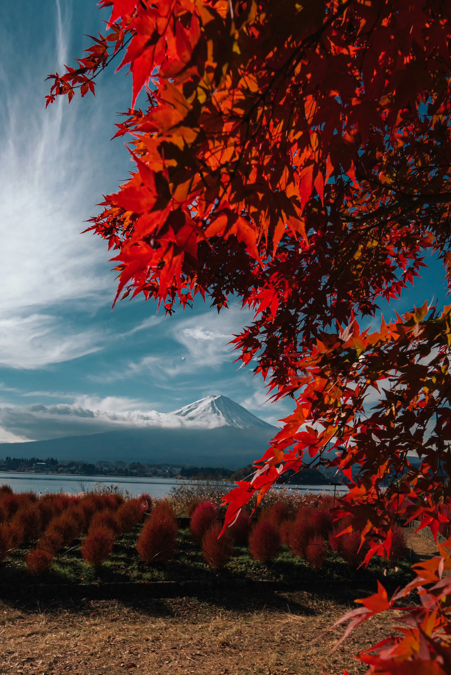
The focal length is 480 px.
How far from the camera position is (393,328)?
1.68 m

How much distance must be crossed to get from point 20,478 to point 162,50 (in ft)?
106

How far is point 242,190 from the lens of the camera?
1071 millimetres

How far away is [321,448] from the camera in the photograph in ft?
5.47

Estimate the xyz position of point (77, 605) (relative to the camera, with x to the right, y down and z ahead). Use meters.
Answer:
(-1.69, 3.11, 5.32)

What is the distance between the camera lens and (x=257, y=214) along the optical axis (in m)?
1.21

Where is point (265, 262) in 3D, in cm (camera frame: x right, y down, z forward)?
(24, -38, 273)

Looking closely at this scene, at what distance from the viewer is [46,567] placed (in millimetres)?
5828

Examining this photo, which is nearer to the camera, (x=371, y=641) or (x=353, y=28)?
(x=353, y=28)

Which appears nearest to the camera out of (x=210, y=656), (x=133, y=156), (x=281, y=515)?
(x=133, y=156)

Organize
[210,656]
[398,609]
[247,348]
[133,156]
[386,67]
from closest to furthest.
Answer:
1. [398,609]
2. [133,156]
3. [386,67]
4. [247,348]
5. [210,656]

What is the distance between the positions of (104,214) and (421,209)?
1.83m

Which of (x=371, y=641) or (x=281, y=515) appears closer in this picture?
(x=371, y=641)

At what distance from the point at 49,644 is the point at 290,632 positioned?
2381 millimetres

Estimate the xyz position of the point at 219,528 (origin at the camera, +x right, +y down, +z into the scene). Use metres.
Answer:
(-0.08, 3.01, 7.16)

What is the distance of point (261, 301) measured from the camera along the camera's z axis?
255 centimetres

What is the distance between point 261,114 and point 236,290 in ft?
6.72

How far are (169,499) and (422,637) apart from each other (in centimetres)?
1141

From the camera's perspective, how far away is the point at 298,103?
1.15 meters

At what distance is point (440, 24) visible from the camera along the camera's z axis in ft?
4.97

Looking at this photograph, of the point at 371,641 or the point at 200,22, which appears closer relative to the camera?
the point at 200,22

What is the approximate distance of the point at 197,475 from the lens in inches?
563

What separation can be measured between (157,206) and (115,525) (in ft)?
25.3
